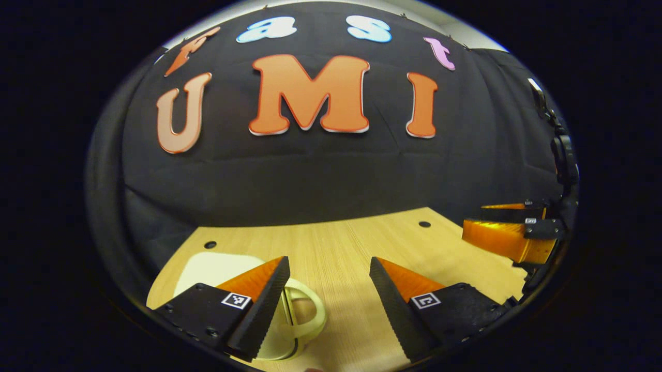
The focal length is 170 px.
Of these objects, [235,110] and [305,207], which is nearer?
[235,110]

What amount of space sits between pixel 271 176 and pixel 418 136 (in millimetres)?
596

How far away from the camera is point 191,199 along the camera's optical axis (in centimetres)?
51.7

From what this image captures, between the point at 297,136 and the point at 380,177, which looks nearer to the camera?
the point at 297,136

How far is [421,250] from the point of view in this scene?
0.44m

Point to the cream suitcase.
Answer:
(207, 266)

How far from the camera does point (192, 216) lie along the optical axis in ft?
1.81

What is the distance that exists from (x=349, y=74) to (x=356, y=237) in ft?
2.12

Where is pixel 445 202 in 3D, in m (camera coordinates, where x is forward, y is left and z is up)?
(0.795, -0.659, -0.090)

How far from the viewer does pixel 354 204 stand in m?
0.68

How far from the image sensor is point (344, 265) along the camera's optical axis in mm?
428

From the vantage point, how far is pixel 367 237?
55.5cm

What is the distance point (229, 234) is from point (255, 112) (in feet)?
1.78

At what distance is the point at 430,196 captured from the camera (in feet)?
2.45

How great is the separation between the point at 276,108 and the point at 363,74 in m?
0.32

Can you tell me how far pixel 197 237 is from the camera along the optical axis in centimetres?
51.6

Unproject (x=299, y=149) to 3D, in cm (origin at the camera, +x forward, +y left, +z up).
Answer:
(53.4, 10.8, 15.1)
